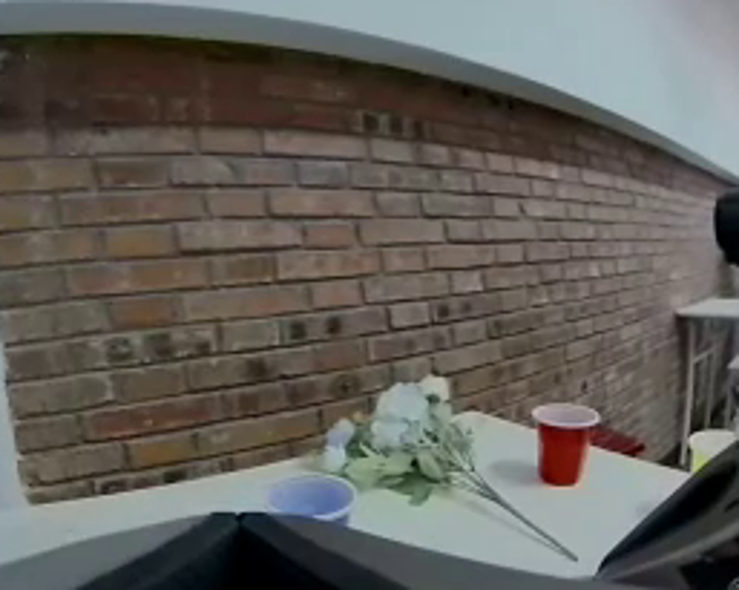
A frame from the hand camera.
Of the two, the surface at (x=67, y=27) and the surface at (x=490, y=320), the farther is the surface at (x=490, y=320).
Going straight from the surface at (x=228, y=335) to the surface at (x=156, y=87) covers 454 mm.
The surface at (x=228, y=335) lies at roughly 714 mm from the camera.
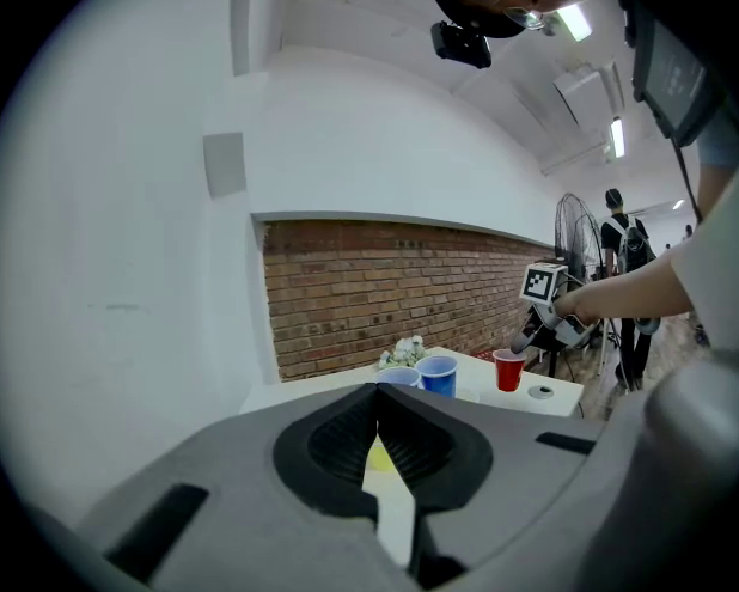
Of the two, the surface at (x=334, y=159) and the surface at (x=217, y=232), the farther is the surface at (x=334, y=159).
Going straight from the surface at (x=217, y=232) to the surface at (x=478, y=351) covers 1687 mm.
The surface at (x=478, y=351) lies at roughly 1223 mm from the camera.
